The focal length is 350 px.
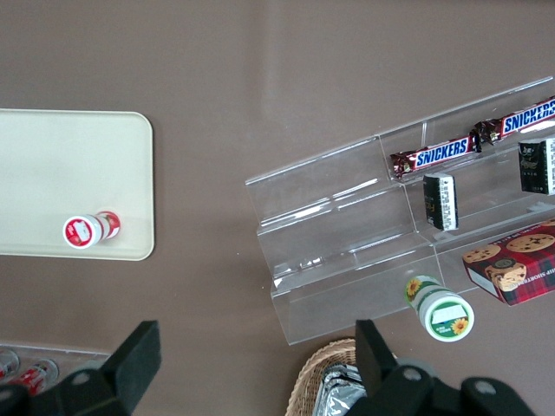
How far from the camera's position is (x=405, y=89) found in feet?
1.798

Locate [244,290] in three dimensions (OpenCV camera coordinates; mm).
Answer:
(-67, 151, 607)

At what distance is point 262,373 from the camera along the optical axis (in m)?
0.625

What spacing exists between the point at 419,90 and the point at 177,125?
1.301 feet

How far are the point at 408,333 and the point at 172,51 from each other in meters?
0.619

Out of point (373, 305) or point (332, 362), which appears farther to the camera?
point (332, 362)

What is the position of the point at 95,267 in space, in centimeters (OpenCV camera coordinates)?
(-33.5, 11.1, 61.9)

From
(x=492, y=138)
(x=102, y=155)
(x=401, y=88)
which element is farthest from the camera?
(x=102, y=155)

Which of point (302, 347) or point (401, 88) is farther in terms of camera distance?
point (302, 347)

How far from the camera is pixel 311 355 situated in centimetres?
60.5

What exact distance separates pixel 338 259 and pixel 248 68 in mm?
347

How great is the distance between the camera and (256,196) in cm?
58.1

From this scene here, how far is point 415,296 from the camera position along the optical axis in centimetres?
39.2

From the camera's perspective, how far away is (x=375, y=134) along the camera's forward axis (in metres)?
0.556

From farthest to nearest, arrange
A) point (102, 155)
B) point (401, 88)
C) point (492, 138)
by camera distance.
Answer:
point (102, 155)
point (401, 88)
point (492, 138)

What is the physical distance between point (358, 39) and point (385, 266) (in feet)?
1.173

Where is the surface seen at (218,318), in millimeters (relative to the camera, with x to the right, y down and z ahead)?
(-116, 203, 617)

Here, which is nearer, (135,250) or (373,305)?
(373,305)

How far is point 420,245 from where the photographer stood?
0.497 m

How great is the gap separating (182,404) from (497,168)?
2.257 ft

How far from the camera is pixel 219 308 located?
0.615 metres

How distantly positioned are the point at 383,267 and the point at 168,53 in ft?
1.596

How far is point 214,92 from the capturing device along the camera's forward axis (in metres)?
0.565
